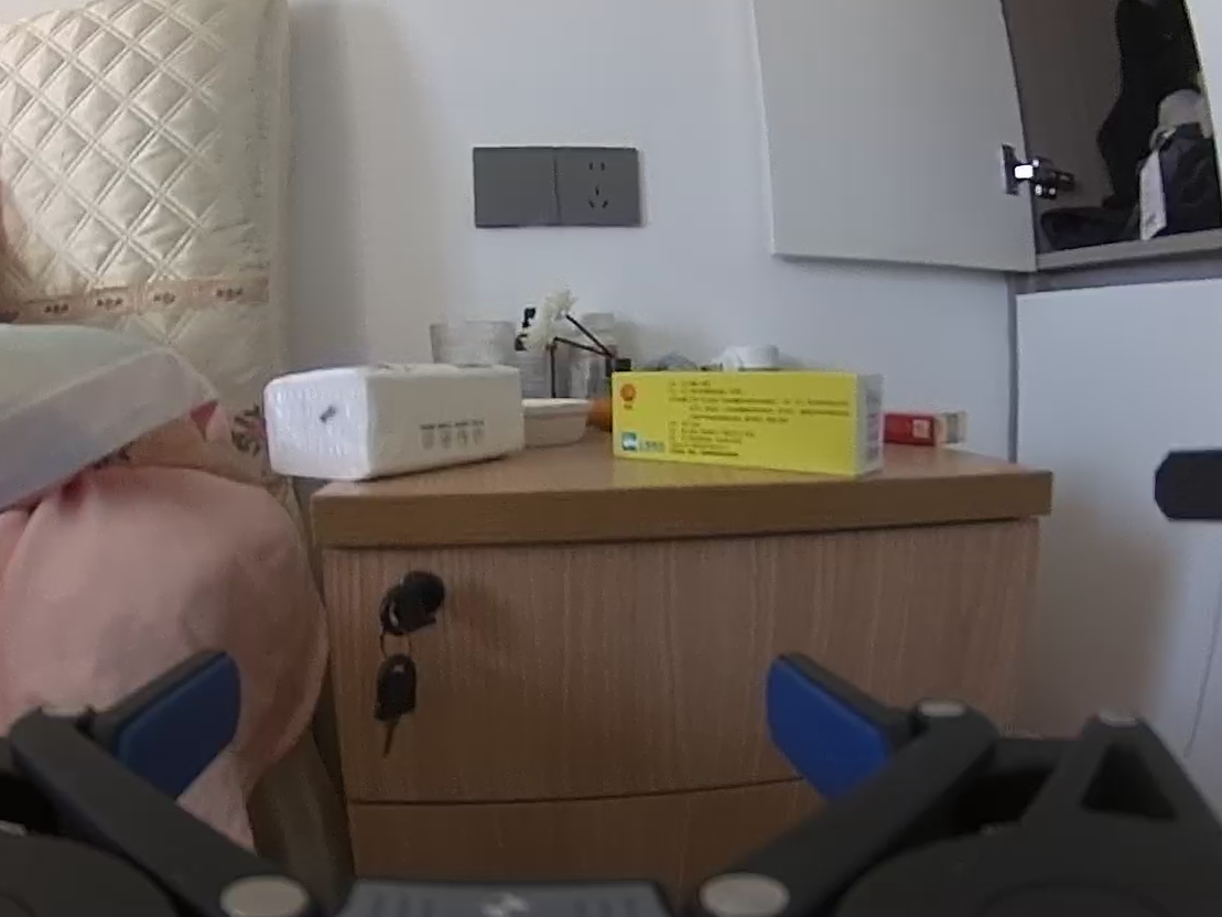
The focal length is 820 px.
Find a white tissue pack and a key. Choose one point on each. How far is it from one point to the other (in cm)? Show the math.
White tissue pack: pixel (399, 420), depth ≈ 43.2 cm
Key: pixel (399, 696), depth ≈ 37.2 cm
Difference across the image ≈ 13.3 cm
Depth difference = 43.2 - 37.2 = 6.0 cm
Straight-line distance = √(difference across the image² + depth difference²) = √(13.3² + 6.0²) = 14.6 cm
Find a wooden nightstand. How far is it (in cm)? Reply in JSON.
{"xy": [670, 497], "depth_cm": 38.5}
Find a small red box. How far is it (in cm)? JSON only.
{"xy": [920, 428], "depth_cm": 52.6}
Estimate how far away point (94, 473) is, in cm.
48.5
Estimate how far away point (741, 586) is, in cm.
39.9
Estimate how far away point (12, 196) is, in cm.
64.5
